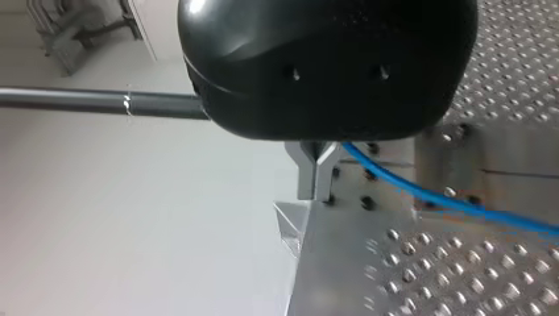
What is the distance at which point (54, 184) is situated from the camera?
1.388 m

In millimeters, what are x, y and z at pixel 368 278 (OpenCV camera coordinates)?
(55, 71, 262)

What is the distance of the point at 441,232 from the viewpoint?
0.279m

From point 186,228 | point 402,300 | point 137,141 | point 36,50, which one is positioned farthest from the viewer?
point 36,50

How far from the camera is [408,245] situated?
10.83 inches

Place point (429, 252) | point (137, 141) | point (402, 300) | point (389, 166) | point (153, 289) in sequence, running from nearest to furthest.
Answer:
point (402, 300)
point (429, 252)
point (389, 166)
point (153, 289)
point (137, 141)

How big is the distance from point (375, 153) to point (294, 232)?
0.314ft

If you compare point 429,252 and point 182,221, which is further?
point 182,221

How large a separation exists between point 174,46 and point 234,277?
1.137 metres

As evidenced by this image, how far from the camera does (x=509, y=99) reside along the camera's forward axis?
36.8cm

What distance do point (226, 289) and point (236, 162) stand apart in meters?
0.461

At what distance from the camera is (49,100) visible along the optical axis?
0.519 meters

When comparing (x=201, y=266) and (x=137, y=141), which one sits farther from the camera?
(x=137, y=141)

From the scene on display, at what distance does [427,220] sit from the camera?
287 millimetres

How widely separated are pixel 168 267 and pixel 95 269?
212 millimetres

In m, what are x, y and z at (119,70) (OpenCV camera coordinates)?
(-0.756, -0.460, 1.845)

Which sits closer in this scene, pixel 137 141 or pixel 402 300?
pixel 402 300

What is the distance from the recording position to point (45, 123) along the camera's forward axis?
1652 mm

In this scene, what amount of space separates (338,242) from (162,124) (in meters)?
1.369

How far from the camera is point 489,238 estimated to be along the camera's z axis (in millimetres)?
271

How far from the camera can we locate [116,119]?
1600mm

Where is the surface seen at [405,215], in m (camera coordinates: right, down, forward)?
(0.089, 0.033, 0.293)

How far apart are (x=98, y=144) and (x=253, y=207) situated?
0.718m
